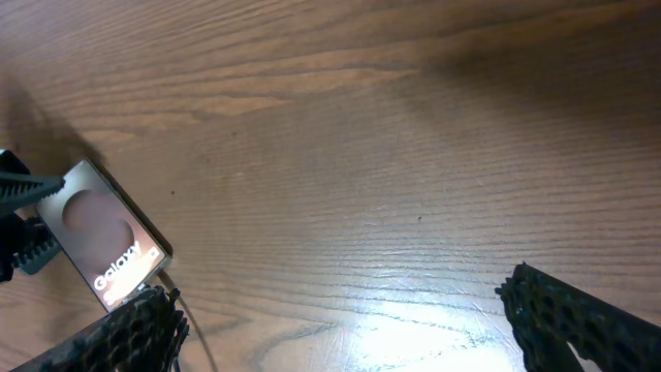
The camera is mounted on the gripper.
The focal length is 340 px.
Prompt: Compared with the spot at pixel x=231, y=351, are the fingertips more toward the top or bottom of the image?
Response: Top.

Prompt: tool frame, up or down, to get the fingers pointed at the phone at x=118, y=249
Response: Down.

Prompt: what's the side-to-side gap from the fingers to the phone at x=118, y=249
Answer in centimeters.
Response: 21.4 cm to the left.

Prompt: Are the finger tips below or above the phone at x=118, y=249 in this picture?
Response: Below.

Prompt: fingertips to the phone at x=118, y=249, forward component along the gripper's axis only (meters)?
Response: 0.207 m.

